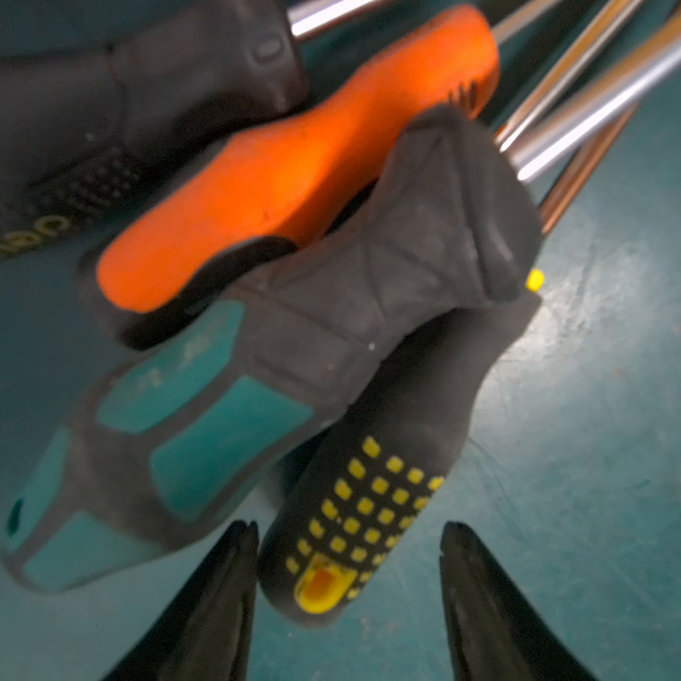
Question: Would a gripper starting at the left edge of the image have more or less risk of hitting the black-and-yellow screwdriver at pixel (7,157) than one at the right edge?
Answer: More.

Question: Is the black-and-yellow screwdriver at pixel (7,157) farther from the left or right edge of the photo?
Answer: Right.

